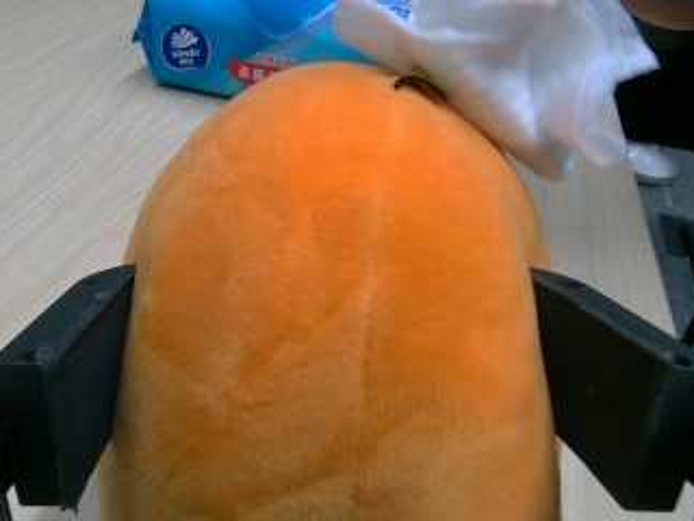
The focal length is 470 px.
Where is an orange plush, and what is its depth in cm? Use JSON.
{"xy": [335, 389], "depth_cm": 6.4}
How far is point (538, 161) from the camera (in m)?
0.096
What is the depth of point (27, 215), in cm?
23.5
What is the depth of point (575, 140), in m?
0.098
